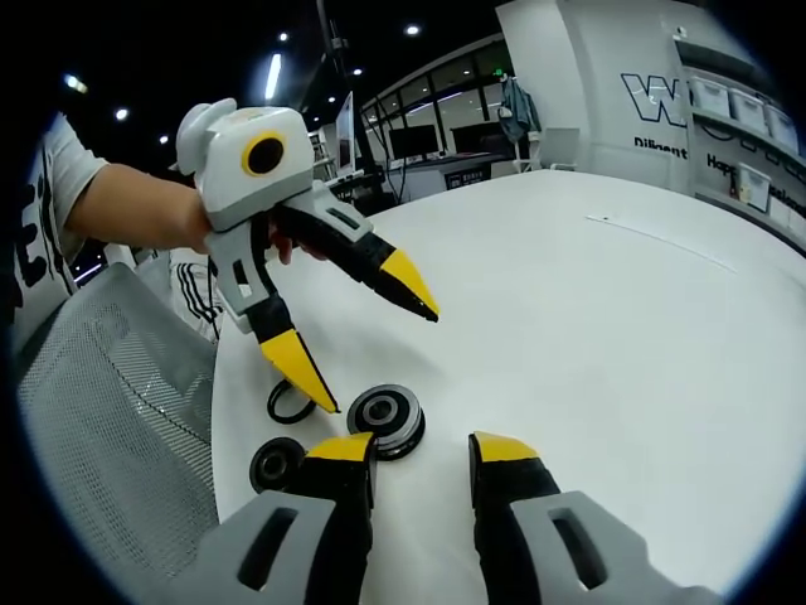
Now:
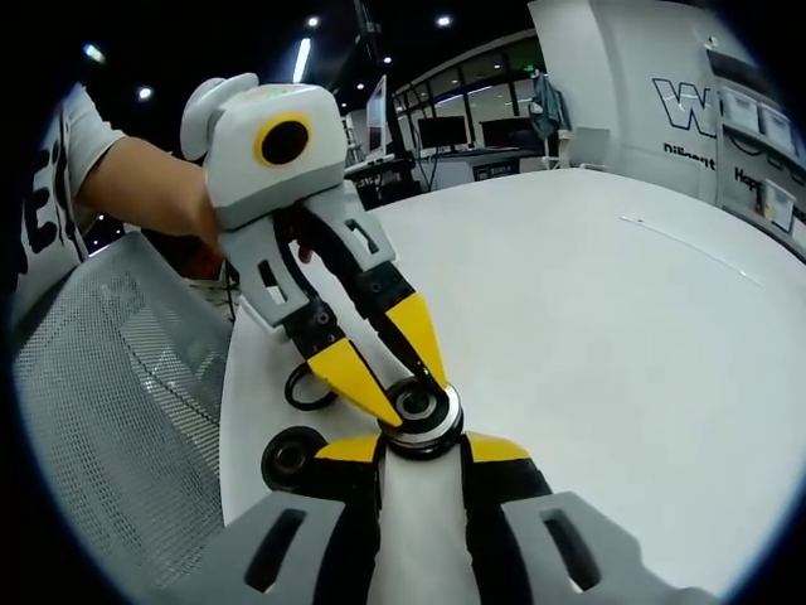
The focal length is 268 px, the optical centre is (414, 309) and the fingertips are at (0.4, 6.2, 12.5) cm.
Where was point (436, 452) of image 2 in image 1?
[402, 452]
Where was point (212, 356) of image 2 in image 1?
[199, 379]
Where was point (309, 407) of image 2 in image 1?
[289, 421]
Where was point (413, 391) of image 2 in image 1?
[380, 398]
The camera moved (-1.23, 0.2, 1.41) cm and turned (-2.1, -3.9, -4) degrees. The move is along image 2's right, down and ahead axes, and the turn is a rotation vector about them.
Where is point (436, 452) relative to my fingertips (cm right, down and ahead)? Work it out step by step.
Match in image 1: (402, 452)
Lens distortion: too large to triangulate
Depth by eye ≈ 11.4 cm
Right of the camera ≈ 1.1 cm
Down from the camera ≈ 6.8 cm
Offset = (right, down, depth) - fingertips = (1.1, 6.8, 11.4) - (0.4, 6.2, 12.5) = (0.7, 0.6, -1.1) cm
If I closed now, would that point be between the fingertips? yes
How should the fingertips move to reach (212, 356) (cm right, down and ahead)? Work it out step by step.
Match in image 1: (199, 379)
Lens distortion: too large to triangulate
Depth by eye ≈ 24.0 cm
Right of the camera ≈ -23.3 cm
Down from the camera ≈ 5.3 cm
Offset = (right, down, depth) - fingertips = (-23.3, 5.3, 24.0) - (0.4, 6.2, 12.5) = (-23.7, -0.9, 11.5) cm
If I closed now, would that point be between the fingertips? no
